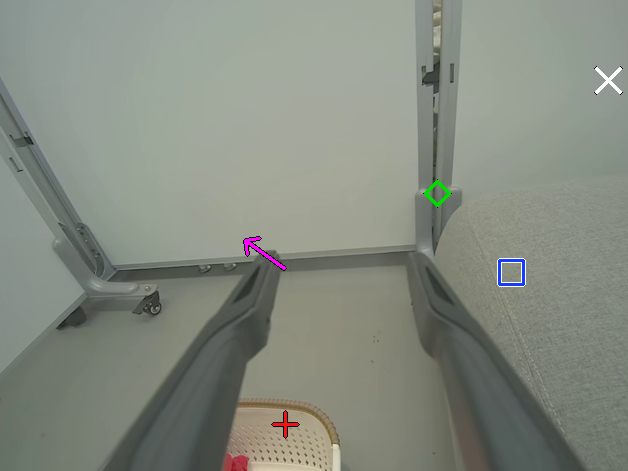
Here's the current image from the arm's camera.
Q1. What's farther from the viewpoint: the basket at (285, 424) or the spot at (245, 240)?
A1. The spot at (245, 240)

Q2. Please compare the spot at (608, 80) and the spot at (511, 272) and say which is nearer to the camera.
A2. The spot at (511, 272)

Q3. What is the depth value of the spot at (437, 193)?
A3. About 76.2 cm

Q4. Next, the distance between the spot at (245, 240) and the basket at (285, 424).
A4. About 54.0 cm

